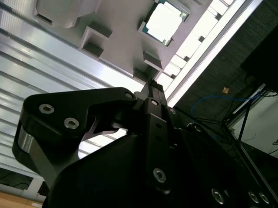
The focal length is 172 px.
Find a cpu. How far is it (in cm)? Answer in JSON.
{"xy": [168, 21], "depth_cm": 25.2}
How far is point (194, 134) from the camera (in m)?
0.11
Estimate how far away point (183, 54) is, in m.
0.30
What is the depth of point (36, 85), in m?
0.33
